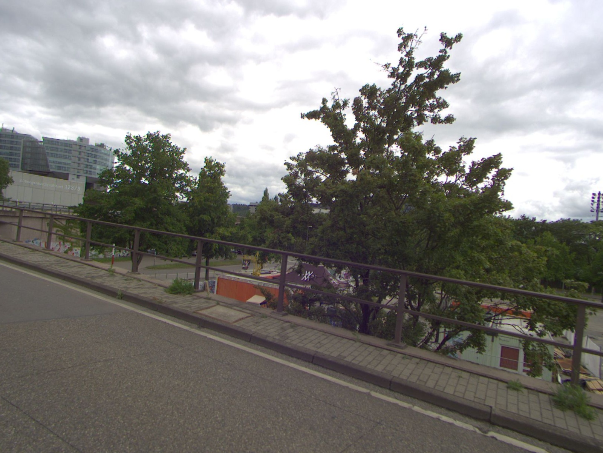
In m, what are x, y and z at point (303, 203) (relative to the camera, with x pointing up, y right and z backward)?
(0.62, 0.04, -10.47)

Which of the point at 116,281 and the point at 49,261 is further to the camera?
the point at 49,261

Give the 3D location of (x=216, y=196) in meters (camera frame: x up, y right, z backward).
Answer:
(2.81, -8.35, -36.42)

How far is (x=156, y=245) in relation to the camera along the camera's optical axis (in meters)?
29.4

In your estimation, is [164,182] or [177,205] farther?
[177,205]

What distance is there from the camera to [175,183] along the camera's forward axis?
33654 millimetres

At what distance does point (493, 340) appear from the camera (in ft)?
59.0

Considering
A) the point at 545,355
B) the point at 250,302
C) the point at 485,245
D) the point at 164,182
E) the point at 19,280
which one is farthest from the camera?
the point at 164,182

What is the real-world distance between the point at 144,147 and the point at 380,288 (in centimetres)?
2754

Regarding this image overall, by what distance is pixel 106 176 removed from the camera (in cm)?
3201

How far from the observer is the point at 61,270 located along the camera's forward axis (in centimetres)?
829

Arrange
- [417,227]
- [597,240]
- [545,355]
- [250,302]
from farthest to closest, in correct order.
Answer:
[597,240] > [250,302] > [545,355] > [417,227]

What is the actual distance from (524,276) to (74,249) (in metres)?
53.5

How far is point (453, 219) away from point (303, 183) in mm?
4832

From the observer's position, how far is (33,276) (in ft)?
25.5

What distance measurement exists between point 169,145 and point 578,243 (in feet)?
270

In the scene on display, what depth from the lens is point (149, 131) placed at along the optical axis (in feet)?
98.6

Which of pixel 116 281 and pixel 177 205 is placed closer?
pixel 116 281

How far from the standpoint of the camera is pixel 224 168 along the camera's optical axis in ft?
128

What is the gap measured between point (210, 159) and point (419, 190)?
34723mm

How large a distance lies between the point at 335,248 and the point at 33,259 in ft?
25.0

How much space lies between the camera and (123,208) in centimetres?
2901

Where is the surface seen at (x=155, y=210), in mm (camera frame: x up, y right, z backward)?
(1359, -12540, -32015)
